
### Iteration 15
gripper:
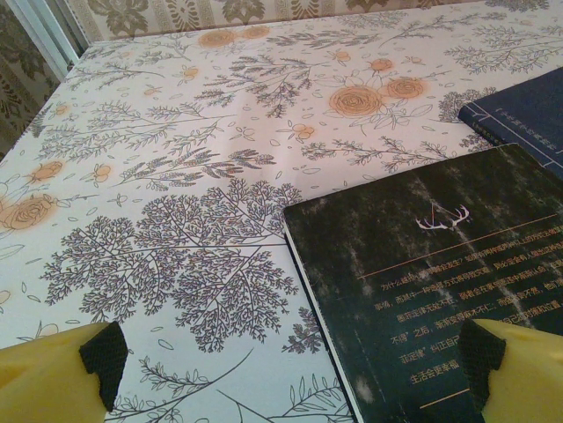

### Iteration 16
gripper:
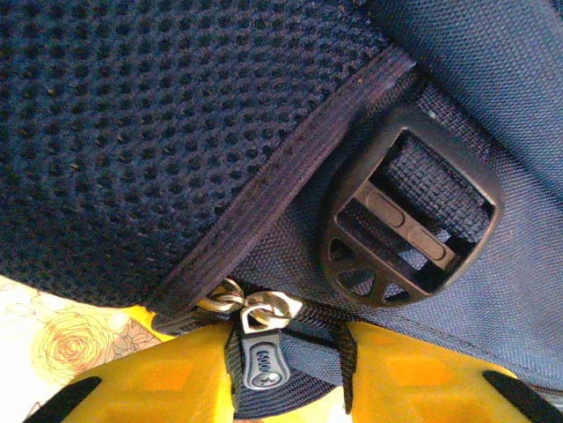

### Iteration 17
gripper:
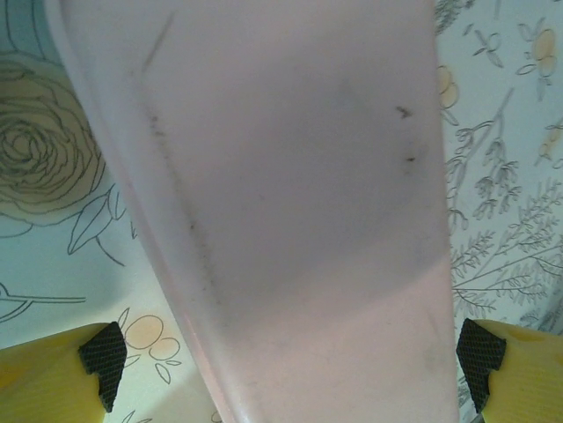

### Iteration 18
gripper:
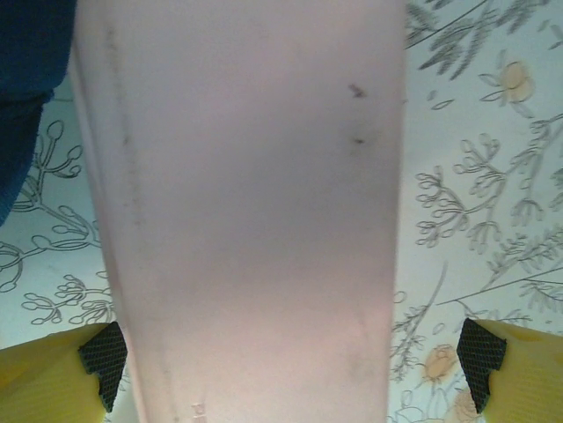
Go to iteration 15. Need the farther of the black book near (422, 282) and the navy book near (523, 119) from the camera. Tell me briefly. The navy book is further away.

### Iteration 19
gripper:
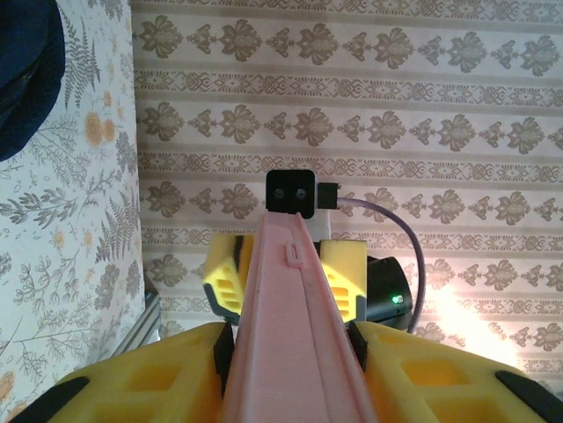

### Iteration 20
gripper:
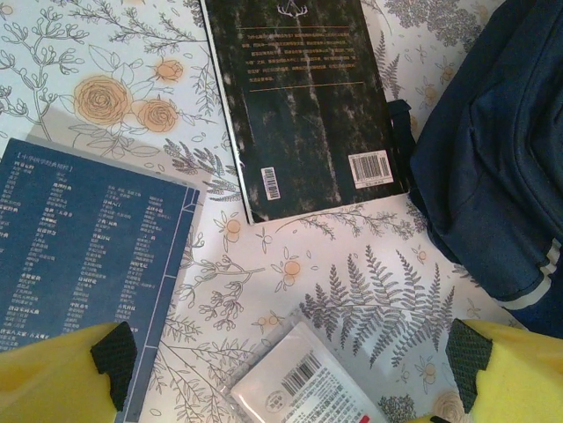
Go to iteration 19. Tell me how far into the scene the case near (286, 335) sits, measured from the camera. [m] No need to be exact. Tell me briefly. 0.08 meters.
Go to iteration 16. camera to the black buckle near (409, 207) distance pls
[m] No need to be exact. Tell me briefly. I'd estimate 0.07 meters.
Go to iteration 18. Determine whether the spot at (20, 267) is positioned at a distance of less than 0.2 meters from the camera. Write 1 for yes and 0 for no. 1
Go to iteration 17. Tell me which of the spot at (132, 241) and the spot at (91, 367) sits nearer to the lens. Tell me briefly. The spot at (91, 367), it seems.
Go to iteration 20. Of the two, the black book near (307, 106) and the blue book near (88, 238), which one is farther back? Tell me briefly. The more distant is the black book.
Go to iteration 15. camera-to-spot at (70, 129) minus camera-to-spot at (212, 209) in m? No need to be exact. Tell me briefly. About 0.07 meters further away.
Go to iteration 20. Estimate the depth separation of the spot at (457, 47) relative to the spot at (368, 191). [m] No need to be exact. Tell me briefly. Close to 0.07 meters.
